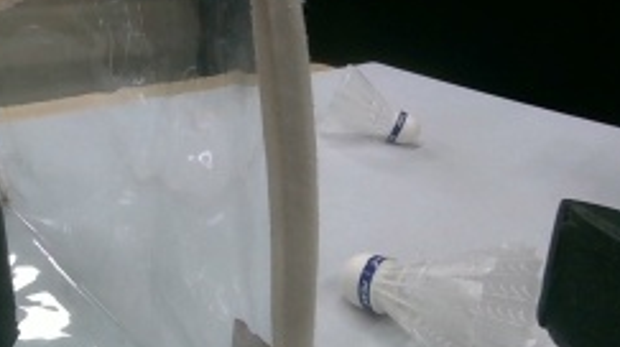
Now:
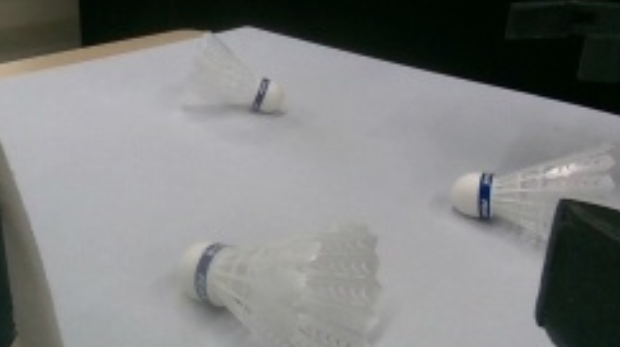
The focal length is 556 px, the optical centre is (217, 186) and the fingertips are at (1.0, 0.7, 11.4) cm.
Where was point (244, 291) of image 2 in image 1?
[412, 299]
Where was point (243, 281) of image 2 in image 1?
[412, 289]
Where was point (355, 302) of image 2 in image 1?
[513, 322]
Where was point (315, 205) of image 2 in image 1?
[459, 233]
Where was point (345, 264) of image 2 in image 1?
[504, 285]
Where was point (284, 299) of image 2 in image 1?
[460, 306]
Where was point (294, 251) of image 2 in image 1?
[467, 263]
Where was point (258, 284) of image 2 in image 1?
[429, 292]
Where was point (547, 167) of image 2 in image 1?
out of view
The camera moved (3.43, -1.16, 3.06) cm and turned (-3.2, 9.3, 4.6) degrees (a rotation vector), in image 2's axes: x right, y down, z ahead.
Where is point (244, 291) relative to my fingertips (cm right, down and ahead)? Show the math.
Same point in image 1: (412, 299)
Lens distortion: small
Without the rotation = (412, 299) rotated by (3.2, -9.3, -4.6) degrees = (321, 251)
Parallax in x = 321 − 244 = 77 px
Pixels from centre = 321 − 217 = 104 px
Depth = (focal length × move right − pixels from centre × move ahead) ÷ parallax = (556 × 3.43 − 104 × 3.06) ÷ 77 = (1907.08 − 318.24) ÷ 77 = 1588.84 ÷ 77 = 20.6 cm
Right of the camera = (x − centre x) × depth ÷ focal length = (244 − 217) × 20.6 ÷ 556 = 1.0 cm
Down from the camera = (y − centre y) × depth ÷ focal length = (291 − 186) × 20.6 ÷ 556 = 3.9 cm
Offset = (right, down, depth) − fingertips = (1.0, 3.9, 20.6) − (1.0, 0.7, 11.4) = (0.0, 3.2, 9.2) cm
Would closing now pinch that exact spot? no
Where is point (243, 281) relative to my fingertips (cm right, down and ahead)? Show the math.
Same point in image 1: (412, 289)
Lens distortion: small
Without the rotation = (412, 289) rotated by (3.2, -9.3, -4.6) degrees = (320, 242)
Parallax in x = 320 − 243 = 77 px
Pixels from centre = 320 − 217 = 103 px
Depth = (focal length × move right − pixels from centre × move ahead) ÷ parallax = (556 × 3.43 − 103 × 3.06) ÷ 77 = (1907.08 − 315.18) ÷ 77 = 1591.9 ÷ 77 = 20.7 cm
Right of the camera = (x − centre x) × depth ÷ focal length = (243 − 217) × 20.7 ÷ 556 = 1.0 cm
Down from the camera = (y − centre y) × depth ÷ focal length = (281 − 186) × 20.7 ÷ 556 = 3.5 cm
Offset = (right, down, depth) − fingertips = (1.0, 3.5, 20.7) − (1.0, 0.7, 11.4) = (0.0, 2.8, 9.3) cm
Would closing now pinch that exact spot? no
